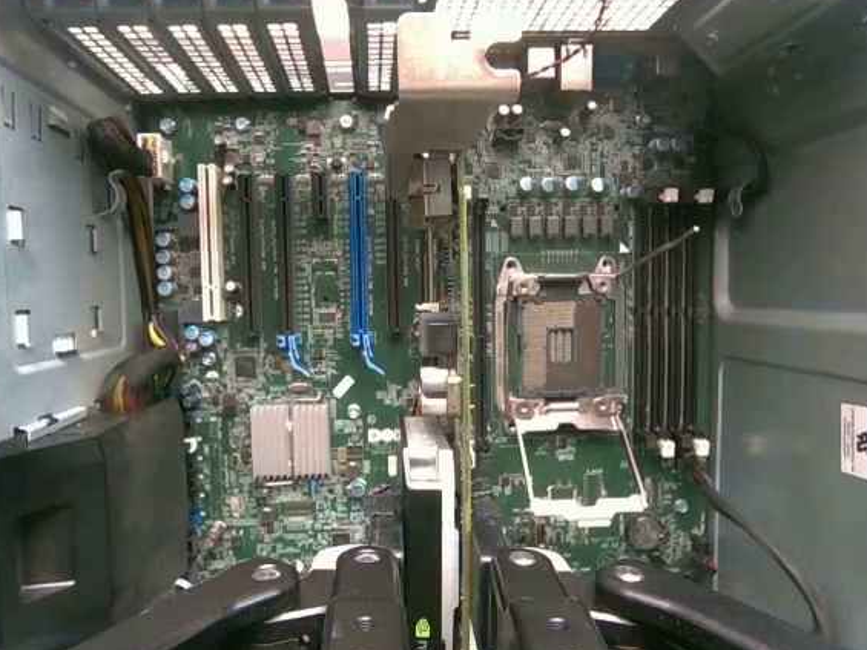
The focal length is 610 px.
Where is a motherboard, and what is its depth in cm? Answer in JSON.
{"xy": [315, 305], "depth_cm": 34.7}
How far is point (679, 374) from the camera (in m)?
0.356
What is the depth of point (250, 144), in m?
0.340
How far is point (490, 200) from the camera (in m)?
0.346
